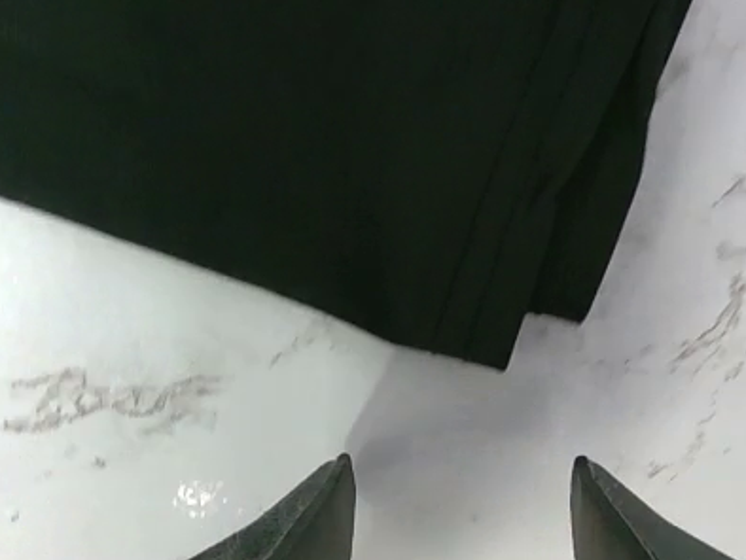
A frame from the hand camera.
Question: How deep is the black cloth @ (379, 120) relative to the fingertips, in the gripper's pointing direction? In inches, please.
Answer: 1.5 inches

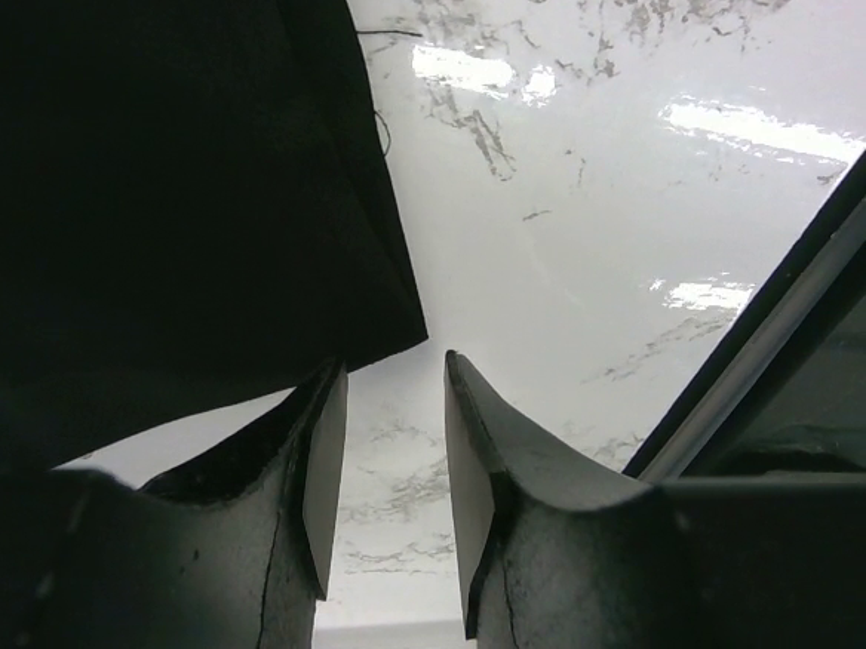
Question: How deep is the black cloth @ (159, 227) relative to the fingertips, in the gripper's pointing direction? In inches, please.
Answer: 0.4 inches

